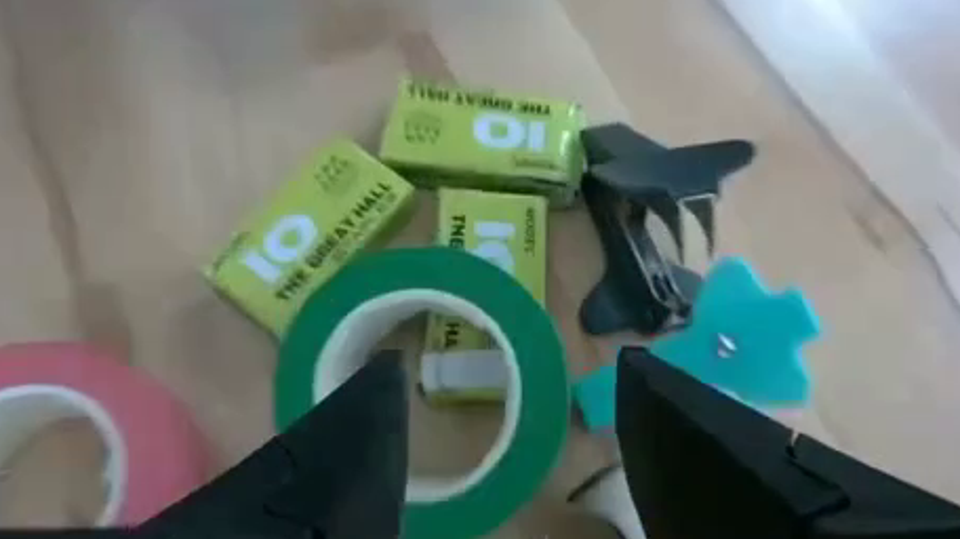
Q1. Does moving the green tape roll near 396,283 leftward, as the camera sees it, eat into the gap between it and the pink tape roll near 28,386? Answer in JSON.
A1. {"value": "yes"}

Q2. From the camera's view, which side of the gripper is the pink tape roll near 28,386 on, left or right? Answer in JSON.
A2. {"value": "left"}

